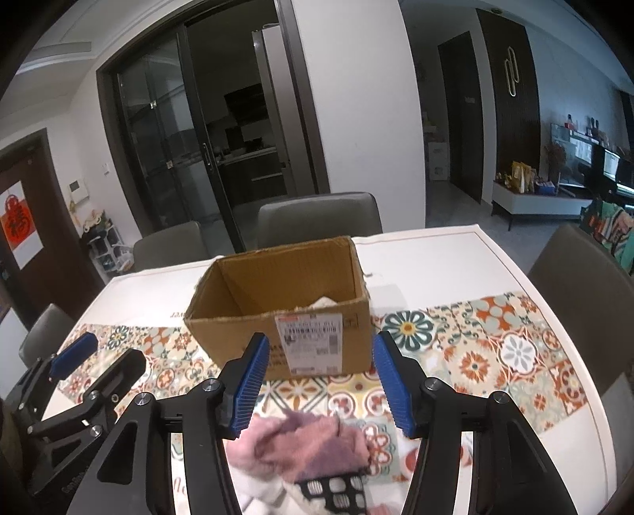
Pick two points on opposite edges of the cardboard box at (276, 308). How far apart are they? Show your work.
Real size ≈ 20.1 cm
Edge pixels: (268, 248), (286, 378)
Size in pixels = √((286 − 268)² + (378 − 248)²) = 131 px
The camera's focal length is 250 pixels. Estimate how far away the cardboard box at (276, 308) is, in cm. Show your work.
Distance = focal length × real size / size in pixels = 250 × 20.1 / 131 = 38.4 cm
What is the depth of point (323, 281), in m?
0.409
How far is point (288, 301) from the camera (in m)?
0.435
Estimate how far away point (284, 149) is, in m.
1.479
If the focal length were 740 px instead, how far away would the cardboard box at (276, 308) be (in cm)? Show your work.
Distance = focal length × real size / size in pixels = 740 × 20.1 / 131 = 113.5 cm
